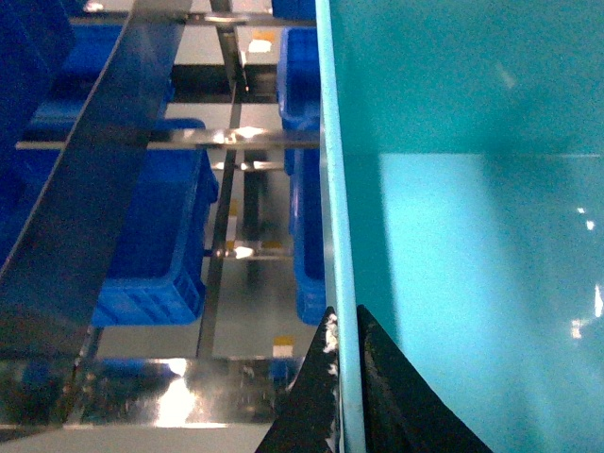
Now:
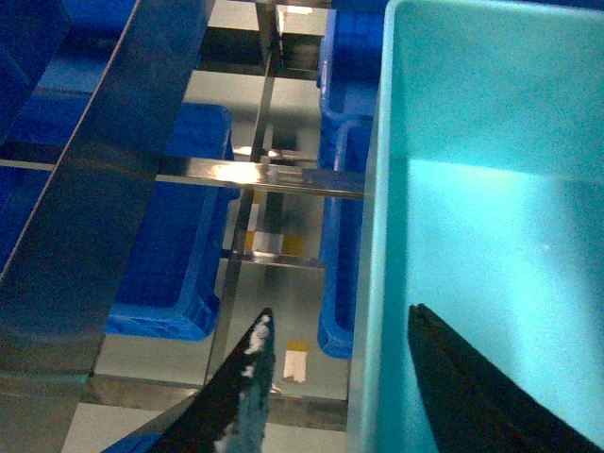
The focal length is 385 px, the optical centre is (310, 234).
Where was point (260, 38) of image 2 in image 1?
[226, 70]
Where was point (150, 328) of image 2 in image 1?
[144, 310]
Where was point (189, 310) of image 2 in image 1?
[179, 281]
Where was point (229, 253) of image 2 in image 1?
[211, 252]
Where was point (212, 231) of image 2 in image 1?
[195, 220]
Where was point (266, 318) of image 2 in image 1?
on the gripper
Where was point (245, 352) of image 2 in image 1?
on the gripper
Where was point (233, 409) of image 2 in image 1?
on the gripper
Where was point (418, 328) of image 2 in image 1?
on the gripper
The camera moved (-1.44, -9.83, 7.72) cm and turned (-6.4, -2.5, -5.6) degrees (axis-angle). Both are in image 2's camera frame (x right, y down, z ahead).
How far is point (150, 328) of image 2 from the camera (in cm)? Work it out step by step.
Match in image 1: (144, 310)
Lens distortion: small
Without the rotation = (144, 310) rotated by (6.4, 2.5, 5.6) degrees = (161, 250)
Parallax in y = 250 - 328 = -78 px
Pixels from centre = 250 - 234 = 16 px
Depth = (focal length × move down - pixels from centre × move ahead) / parallax = (385 × (-9.83) - 16 × 7.72) / (-78) = (-3784.55 - 123.52) / (-78) = -3908.07 / (-78) = 50.1 cm
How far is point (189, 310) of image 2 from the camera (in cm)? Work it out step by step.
Match in image 1: (179, 281)
Lens distortion: small
Without the rotation = (179, 281) rotated by (6.4, 2.5, 5.6) degrees = (196, 226)
Parallax in y = 226 - 310 = -84 px
Pixels from centre = 226 - 234 = -8 px
Depth = (focal length × move down - pixels from centre × move ahead) / parallax = (385 × (-9.83) - (-8) × 7.72) / (-84) = (-3784.55 - (-61.76)) / (-84) = -3722.79 / (-84) = 44.3 cm
